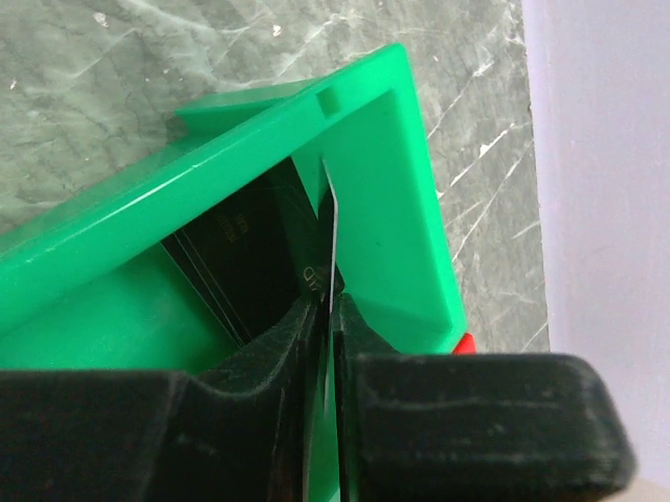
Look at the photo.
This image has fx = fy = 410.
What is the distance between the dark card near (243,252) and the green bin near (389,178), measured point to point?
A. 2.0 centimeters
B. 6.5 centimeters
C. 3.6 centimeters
B

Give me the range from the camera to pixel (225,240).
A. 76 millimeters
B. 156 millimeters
B

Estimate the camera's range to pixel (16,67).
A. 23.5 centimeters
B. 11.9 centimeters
B

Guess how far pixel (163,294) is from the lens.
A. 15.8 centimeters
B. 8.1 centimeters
A

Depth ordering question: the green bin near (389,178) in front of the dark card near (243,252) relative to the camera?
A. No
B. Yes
B

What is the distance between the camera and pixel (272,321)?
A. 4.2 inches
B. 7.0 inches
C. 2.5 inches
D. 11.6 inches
B

